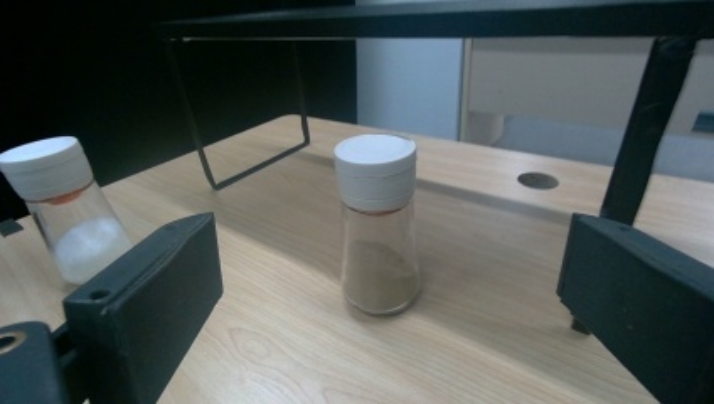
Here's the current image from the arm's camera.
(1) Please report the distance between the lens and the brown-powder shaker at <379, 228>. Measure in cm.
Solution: approximately 29.6 centimeters
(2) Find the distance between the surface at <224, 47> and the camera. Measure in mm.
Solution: approximately 1163 millimeters
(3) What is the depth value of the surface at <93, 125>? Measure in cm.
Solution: approximately 93.8 centimeters
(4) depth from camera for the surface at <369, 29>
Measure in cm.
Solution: approximately 29.3 centimeters
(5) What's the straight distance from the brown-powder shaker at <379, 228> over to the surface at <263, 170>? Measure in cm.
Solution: approximately 39.2 centimeters
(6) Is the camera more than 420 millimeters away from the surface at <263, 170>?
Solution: yes
